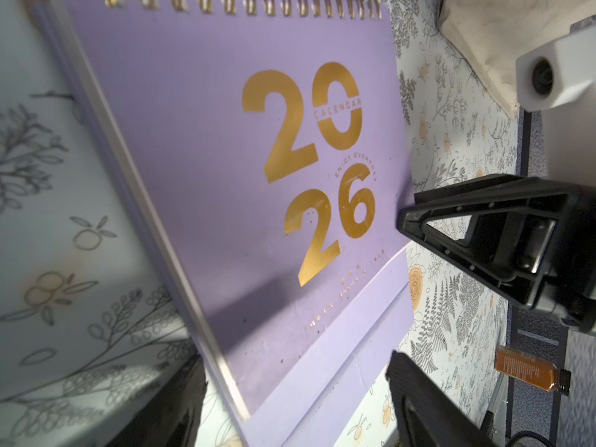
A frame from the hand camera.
> What depth would a depth sensor at the camera report for the spot at [560, 47]? Roughly is fine. Reply in plain English.
12 centimetres, roughly.
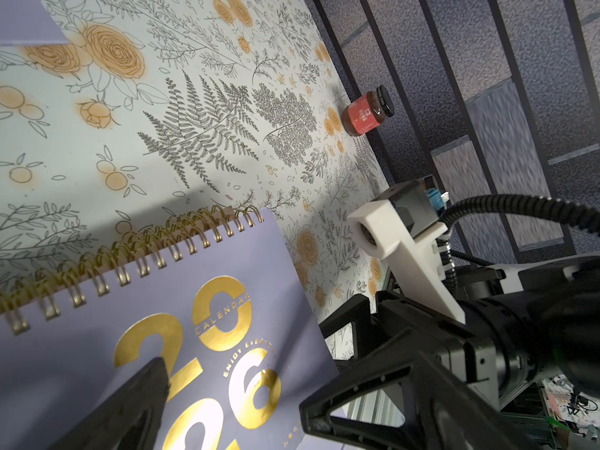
> What depth would a depth sensor at the camera report for the spot at [391, 92]? Roughly is fine. Reply in plain English.
60 centimetres, roughly.
